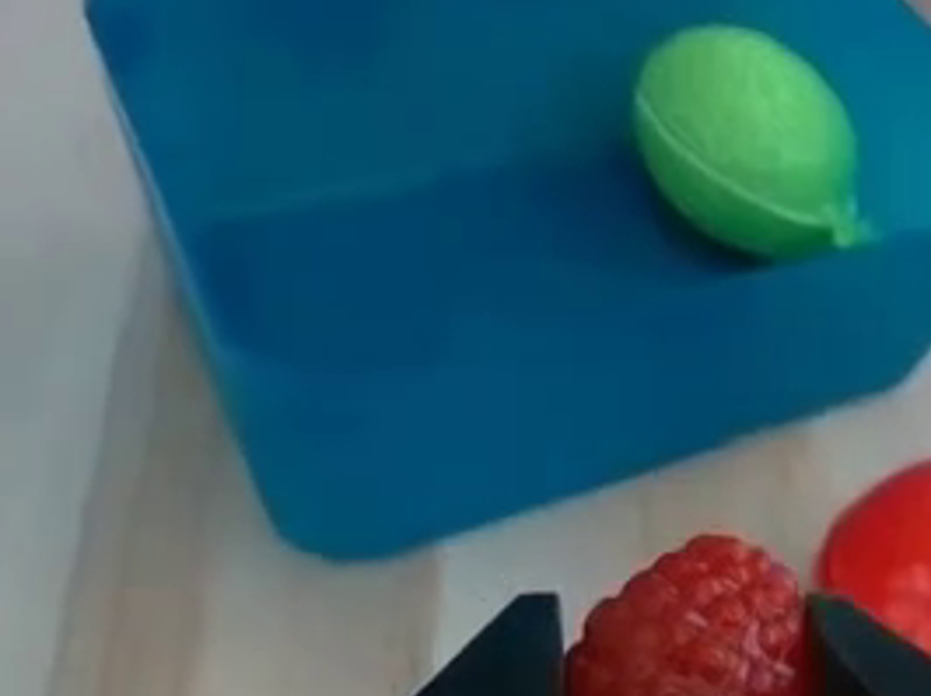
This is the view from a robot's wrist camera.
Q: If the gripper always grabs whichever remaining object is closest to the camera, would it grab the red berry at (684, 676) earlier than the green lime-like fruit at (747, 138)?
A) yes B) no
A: A
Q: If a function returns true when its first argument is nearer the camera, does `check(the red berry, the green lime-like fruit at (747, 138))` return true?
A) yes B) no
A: A
